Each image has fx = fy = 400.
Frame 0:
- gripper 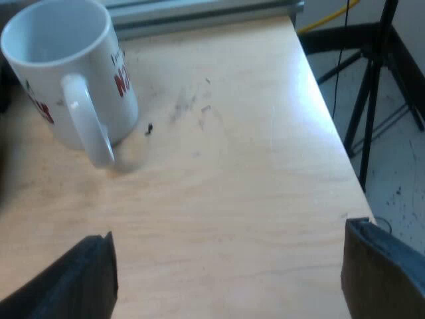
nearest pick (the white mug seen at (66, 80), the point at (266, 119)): white mug seen at (66, 80)
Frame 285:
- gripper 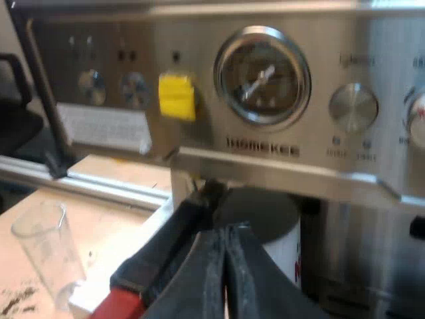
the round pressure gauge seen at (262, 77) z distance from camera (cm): 19.2
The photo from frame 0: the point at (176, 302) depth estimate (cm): 27.7
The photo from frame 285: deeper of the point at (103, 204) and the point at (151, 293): point at (103, 204)
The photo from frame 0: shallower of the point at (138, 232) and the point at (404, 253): point at (404, 253)
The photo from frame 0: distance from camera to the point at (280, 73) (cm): 40.5
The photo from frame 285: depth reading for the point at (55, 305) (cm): 45.3
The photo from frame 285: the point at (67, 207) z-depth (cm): 62.9
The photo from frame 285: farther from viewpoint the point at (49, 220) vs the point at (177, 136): point at (49, 220)
